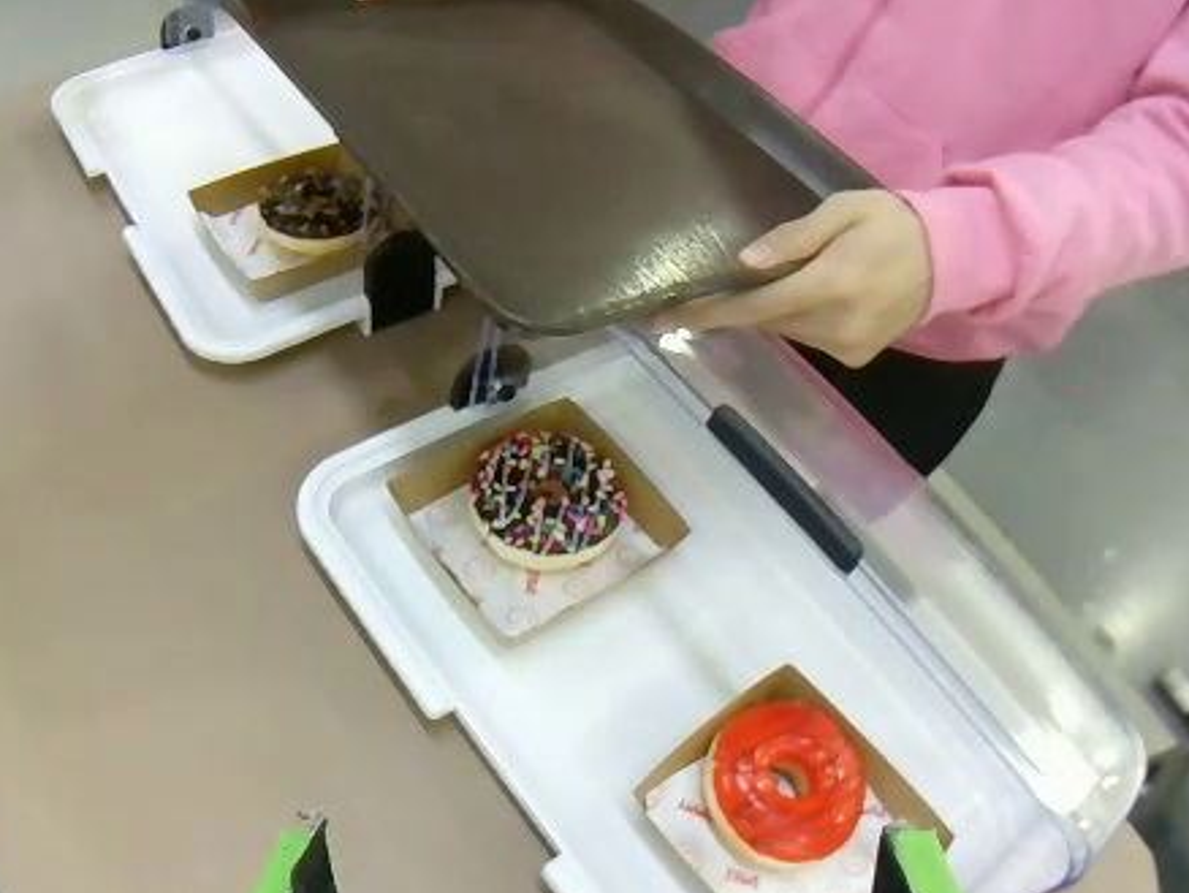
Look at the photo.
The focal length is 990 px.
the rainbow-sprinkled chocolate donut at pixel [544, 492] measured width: 9 centimetres
